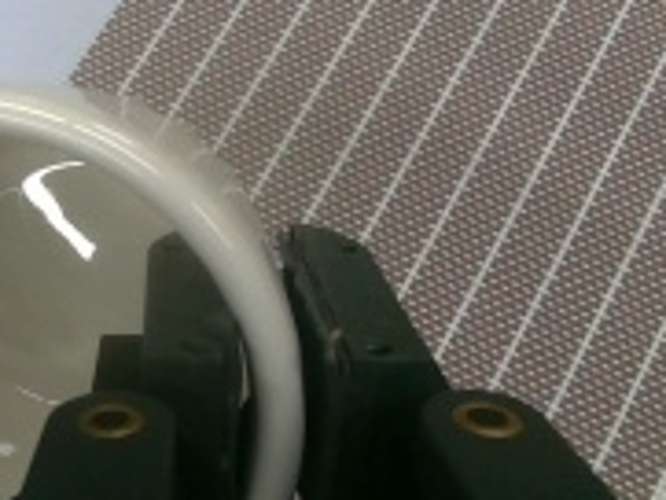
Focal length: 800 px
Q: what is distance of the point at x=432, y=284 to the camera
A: 0.180 m
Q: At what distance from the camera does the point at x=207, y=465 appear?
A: 0.074 m
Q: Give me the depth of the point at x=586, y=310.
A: 0.184 m
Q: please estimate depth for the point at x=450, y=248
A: 0.182 m
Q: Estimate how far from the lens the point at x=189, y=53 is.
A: 0.182 m
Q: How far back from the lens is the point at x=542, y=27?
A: 0.196 m
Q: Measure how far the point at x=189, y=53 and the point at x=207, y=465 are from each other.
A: 0.129 m
